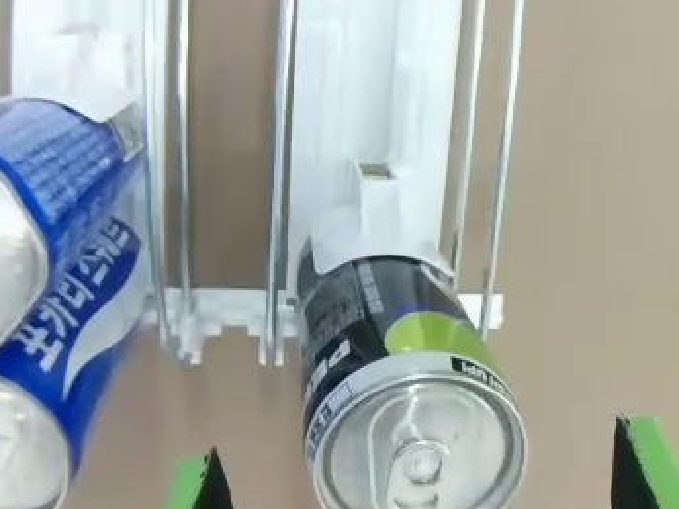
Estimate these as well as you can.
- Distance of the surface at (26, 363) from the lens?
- about 6.5 in
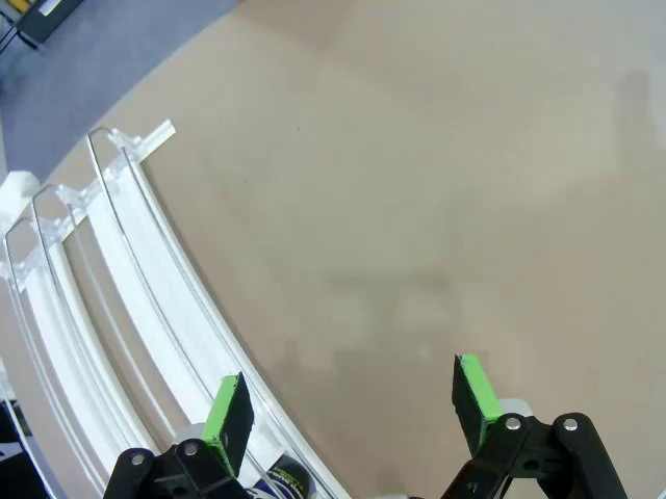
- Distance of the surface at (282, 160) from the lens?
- about 10.3 in
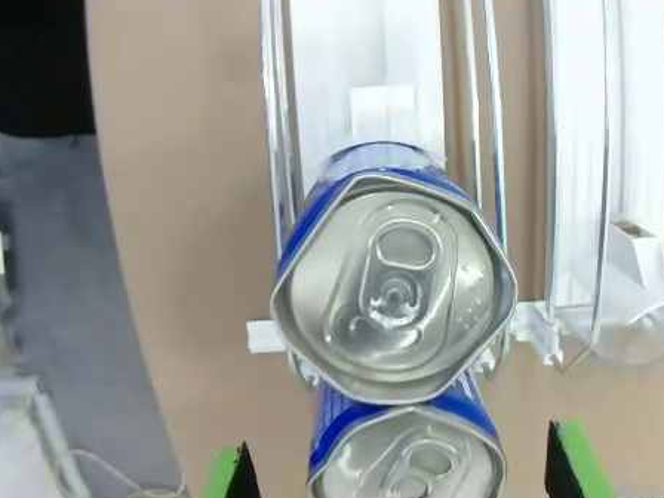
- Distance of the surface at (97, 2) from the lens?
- about 9.0 in
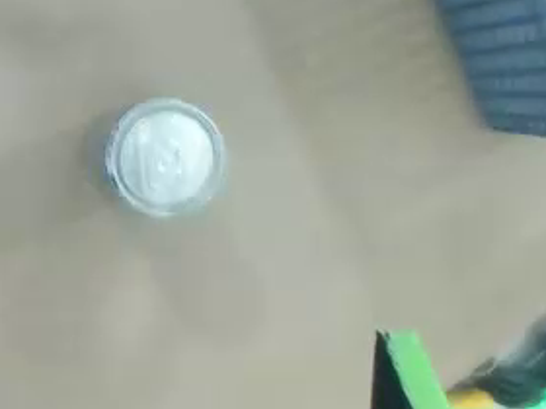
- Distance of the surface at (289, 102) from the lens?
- about 19.0 in
